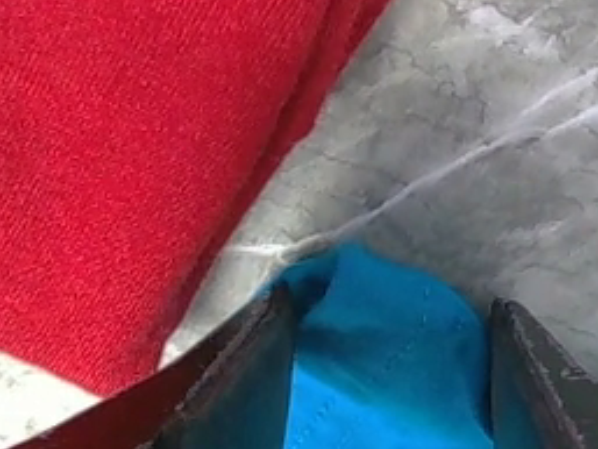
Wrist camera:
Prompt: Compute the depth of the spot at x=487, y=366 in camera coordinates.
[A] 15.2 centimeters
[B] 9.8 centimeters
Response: [A]

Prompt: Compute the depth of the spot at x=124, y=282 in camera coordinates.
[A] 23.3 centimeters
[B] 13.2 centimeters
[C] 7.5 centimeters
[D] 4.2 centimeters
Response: [B]

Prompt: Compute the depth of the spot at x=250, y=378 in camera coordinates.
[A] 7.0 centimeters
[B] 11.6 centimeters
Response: [B]

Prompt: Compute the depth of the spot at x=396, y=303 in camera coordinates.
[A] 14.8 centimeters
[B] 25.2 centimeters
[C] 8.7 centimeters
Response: [A]

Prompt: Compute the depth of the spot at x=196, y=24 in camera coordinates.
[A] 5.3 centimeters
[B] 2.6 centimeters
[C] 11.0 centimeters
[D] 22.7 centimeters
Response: [C]

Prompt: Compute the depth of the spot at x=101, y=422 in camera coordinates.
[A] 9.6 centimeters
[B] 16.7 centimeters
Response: [A]

